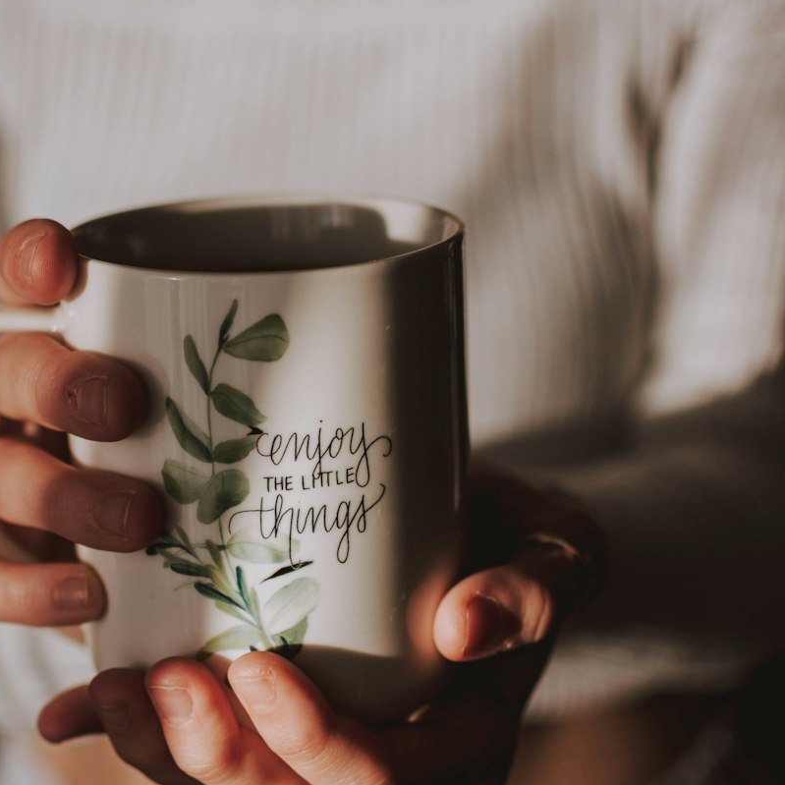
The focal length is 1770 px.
The range from the camera to the mug rim is 39.1 centimetres.
Measured in 3D, the distance from the white ceramic mug at (268, 431) to the mug rim at (280, 200) is 7.5 centimetres.
The distance between the lens and the point at (220, 481) is 34.2 centimetres.
In this image, the depth of the point at (285, 382) is roughly 33.6 centimetres.
Looking at the point at (353, 637) and the point at (735, 628), what sits nearer the lens is the point at (353, 637).
Measured from the camera, the white ceramic mug at (268, 431) is 33.8 centimetres away.
